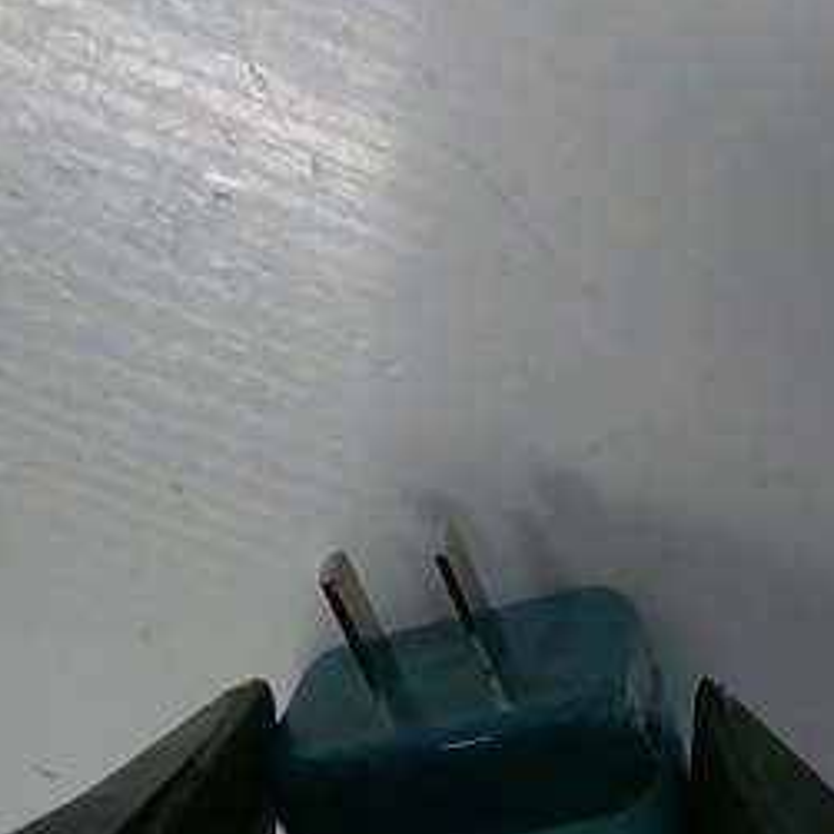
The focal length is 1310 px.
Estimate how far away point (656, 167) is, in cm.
12.7
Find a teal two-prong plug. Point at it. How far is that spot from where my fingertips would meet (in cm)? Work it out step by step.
Where the fingertips would meet: pixel (482, 724), depth ≈ 14.9 cm
Teal two-prong plug: pixel (496, 829), depth ≈ 13.5 cm
Ahead = object depth - fingertip depth = 13.5 - 14.9 = -1.4 cm
Right of the fingertips ≈ 0.2 cm
Down from the fingertips ≈ 0.9 cm
Total distance = √(ahead² + right² + down²) = √((-1.4)² + 0.2² + 0.9²) = 1.7 cm
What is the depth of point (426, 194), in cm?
13.2
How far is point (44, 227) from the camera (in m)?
0.14
